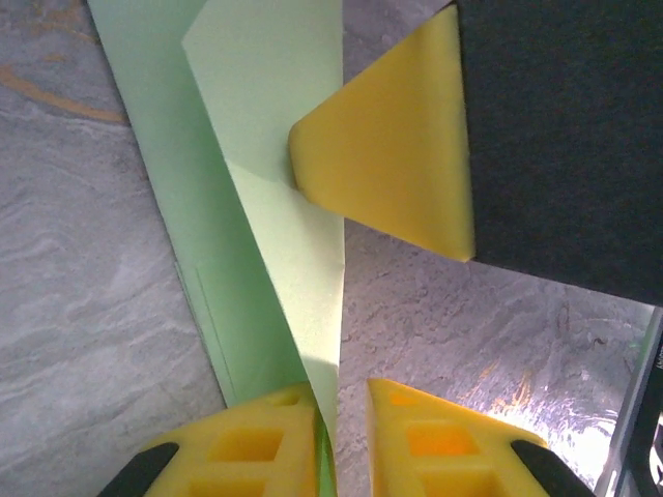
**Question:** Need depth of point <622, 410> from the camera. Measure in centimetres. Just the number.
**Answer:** 23.1

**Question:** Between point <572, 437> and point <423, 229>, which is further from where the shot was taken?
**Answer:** point <572, 437>

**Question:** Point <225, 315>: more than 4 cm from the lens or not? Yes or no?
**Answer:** yes

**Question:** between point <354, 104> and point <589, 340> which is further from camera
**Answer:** point <589, 340>

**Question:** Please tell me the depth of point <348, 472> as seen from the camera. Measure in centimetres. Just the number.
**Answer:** 10.9

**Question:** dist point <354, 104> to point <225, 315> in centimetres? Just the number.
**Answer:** 5.4

